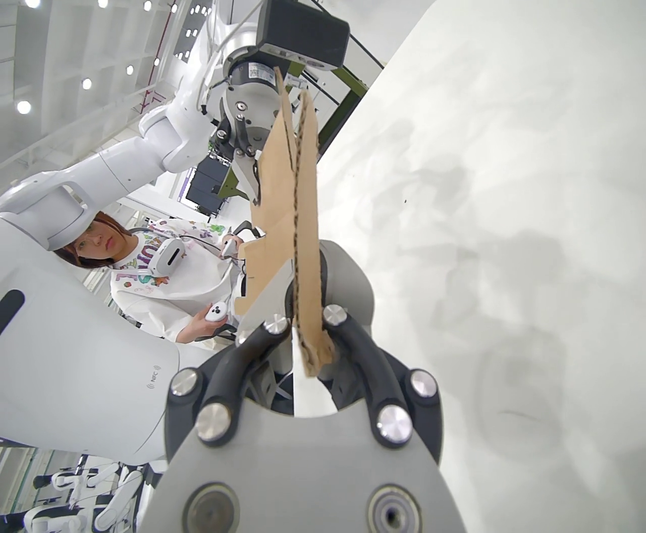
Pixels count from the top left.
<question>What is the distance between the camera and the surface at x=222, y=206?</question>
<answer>439.1 centimetres</answer>
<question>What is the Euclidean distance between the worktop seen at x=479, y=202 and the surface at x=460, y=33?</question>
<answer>29.6 centimetres</answer>
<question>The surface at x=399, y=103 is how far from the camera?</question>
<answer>41.7 centimetres</answer>
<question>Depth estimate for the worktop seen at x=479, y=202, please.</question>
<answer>23.6 centimetres</answer>
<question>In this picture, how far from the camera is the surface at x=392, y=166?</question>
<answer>38.1 centimetres</answer>
